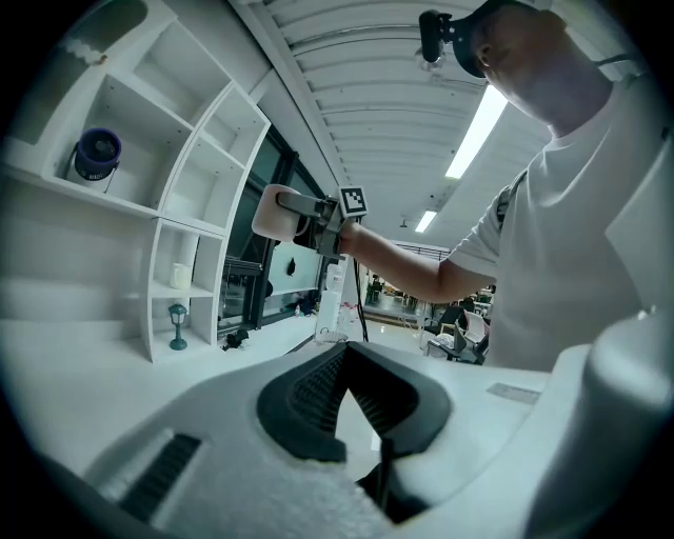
(1) How much is the distance from pixel (332, 211) to pixel (203, 334)? [meters]
Solution: 0.80
(2) depth from camera for pixel (332, 211)
[meters]
Solution: 0.30
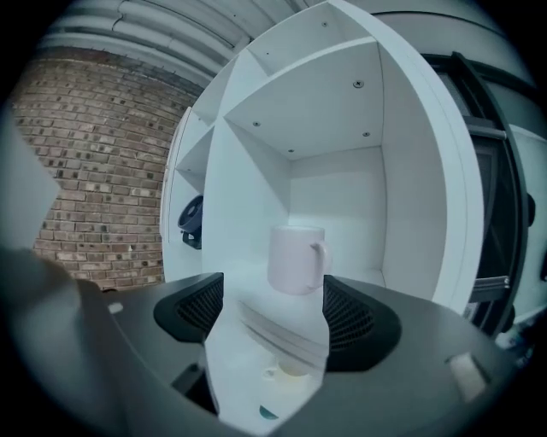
(3) How much is the distance from pixel (179, 173) to pixel (367, 171)? [meters]
Solution: 0.68
(4) depth from camera for pixel (251, 103)
[meters]
Solution: 0.17
